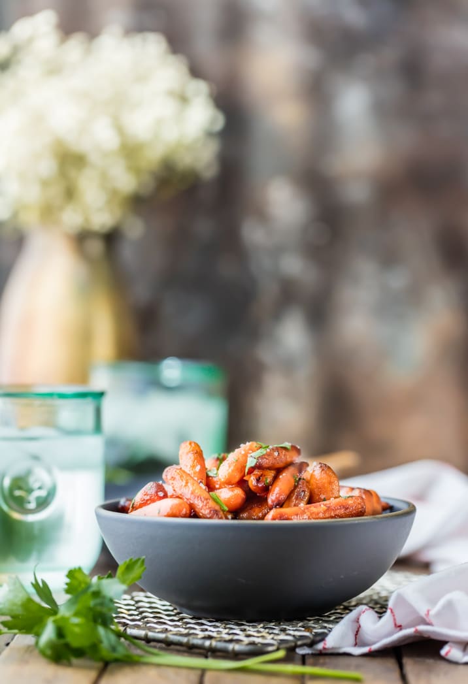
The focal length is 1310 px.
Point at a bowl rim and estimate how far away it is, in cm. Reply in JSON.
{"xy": [201, 521], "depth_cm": 66.7}
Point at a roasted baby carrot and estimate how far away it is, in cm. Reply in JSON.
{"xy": [321, 510], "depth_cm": 69.0}
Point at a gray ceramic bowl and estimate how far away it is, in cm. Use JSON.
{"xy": [257, 560], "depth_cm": 67.0}
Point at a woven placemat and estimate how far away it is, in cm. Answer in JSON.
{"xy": [243, 634], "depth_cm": 67.3}
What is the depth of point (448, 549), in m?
0.90
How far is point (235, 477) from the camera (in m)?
0.71
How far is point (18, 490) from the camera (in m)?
0.80
